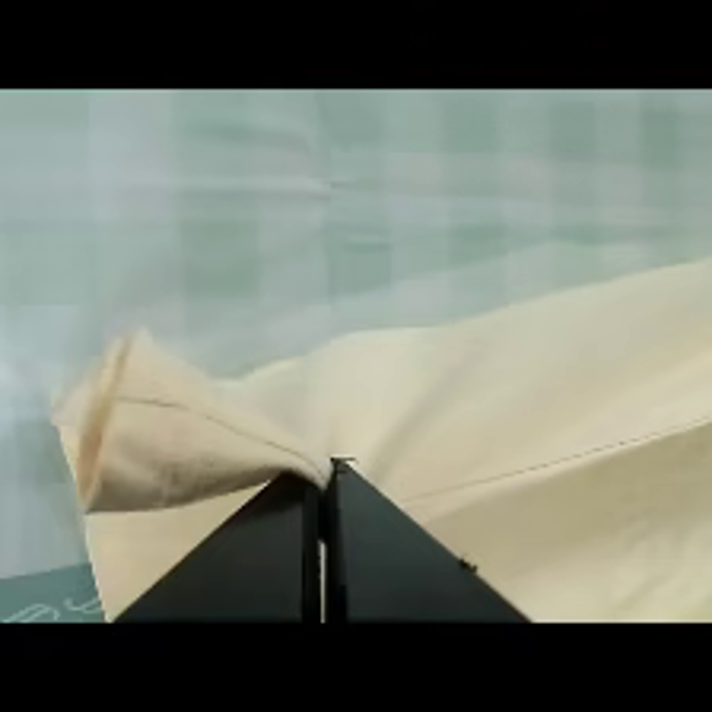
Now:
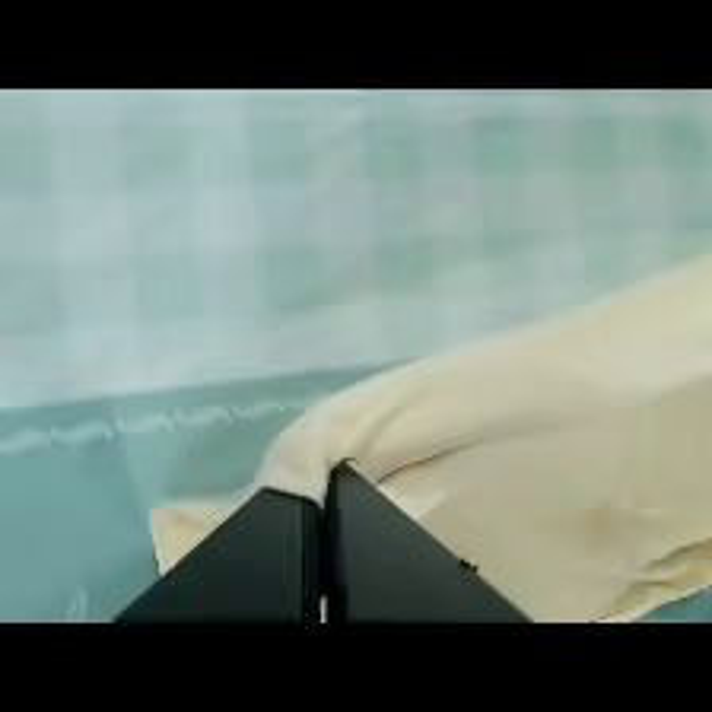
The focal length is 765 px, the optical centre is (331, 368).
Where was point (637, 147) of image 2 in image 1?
[612, 257]
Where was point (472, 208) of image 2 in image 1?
[436, 324]
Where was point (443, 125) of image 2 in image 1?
[409, 225]
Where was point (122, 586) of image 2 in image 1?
out of view
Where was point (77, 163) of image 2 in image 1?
out of view
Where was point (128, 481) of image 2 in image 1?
out of view
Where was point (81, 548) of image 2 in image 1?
out of view
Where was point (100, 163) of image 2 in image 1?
out of view
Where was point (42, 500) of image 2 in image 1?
out of view
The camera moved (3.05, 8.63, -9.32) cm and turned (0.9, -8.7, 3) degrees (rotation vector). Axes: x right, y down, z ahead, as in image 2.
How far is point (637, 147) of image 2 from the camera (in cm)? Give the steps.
In image 1: (612, 257)
Lens distortion: small
Corrected for the turn = (612, 257) rotated by (-0.9, 8.7, -3) degrees = (745, 243)
Shift in x = 745 − 637 = 108 px
Pixels from centre = 745 − 331 = 414 px
Depth = (focal length × move right − pixels from centre × move ahead) / shift = (765 × 3.05 − 414 × (-9.32)) / 108 = (2333.25 − (-3858.48)) / 108 = 6191.73 / 108 = 57.3 cm
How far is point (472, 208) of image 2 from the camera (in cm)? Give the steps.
In image 1: (436, 324)
Lens distortion: small
Corrected for the turn = (436, 324) rotated by (-0.9, 8.7, -3) degrees = (555, 326)
Shift in y = 326 − 208 = 118 px
Pixels from centre = 326 − 368 = -42 px
Depth = (focal length × move down − pixels from centre × move ahead) / shift = (765 × 8.63 − (-42) × (-9.32)) / 118 = (6601.95 − 391.44) / 118 = 6210.51 / 118 = 52.6 cm
